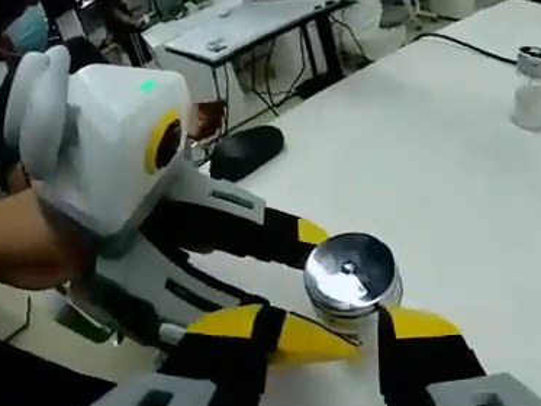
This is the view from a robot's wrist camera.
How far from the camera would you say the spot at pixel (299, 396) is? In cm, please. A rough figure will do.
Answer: 17 centimetres
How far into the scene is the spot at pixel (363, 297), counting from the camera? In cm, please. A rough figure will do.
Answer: 12 centimetres
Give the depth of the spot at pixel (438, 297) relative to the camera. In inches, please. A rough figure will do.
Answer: 7 inches
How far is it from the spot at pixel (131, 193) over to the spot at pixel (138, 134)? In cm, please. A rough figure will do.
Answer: 2 centimetres
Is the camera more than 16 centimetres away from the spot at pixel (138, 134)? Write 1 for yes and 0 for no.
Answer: 0
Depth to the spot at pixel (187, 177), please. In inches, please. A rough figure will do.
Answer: 7 inches
